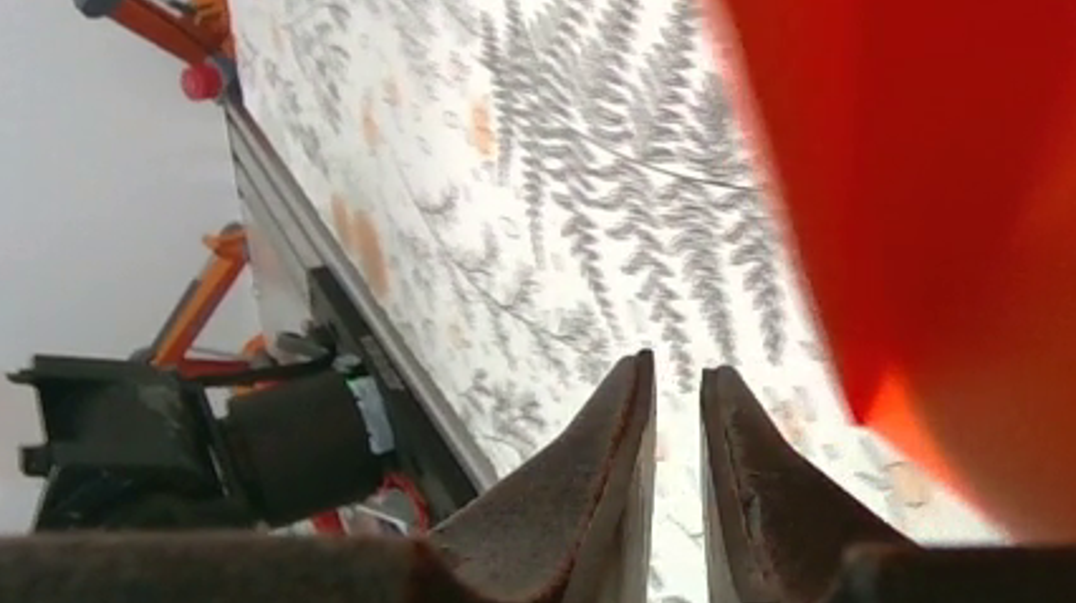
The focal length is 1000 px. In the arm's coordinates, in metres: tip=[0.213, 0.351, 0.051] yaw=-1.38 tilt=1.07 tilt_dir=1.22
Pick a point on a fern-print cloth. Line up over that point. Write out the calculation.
Fern-print cloth: pixel (556, 134)
Going straight down, the gripper lands at: (867, 322)
Gap right in the picture ≈ -0.111 m
Gap up in the picture ≈ 0.006 m
Picture right, in the arm's axes = (cos(yaw), sin(yaw)) = (cos(-1.38), sin(-1.38)) = (0.190, -0.982)
Picture up, in the arm's axes = (-sin(yaw), cos(yaw)) = (0.982, 0.190)
Move = gap right · picture right + gap up · picture up = -0.111 · (0.190, -0.982) + 0.006 · (0.982, 0.190) = (-0.015, 0.110) m
New position = tip + move = (0.213, 0.351) + (-0.015, 0.110) = (0.198, 0.461) m
Distance to move = √((-0.015)² + 0.110²) = 0.111 m
Lined up before the move (within 0.02 m)? 0.111 ≥ 0.02, so no
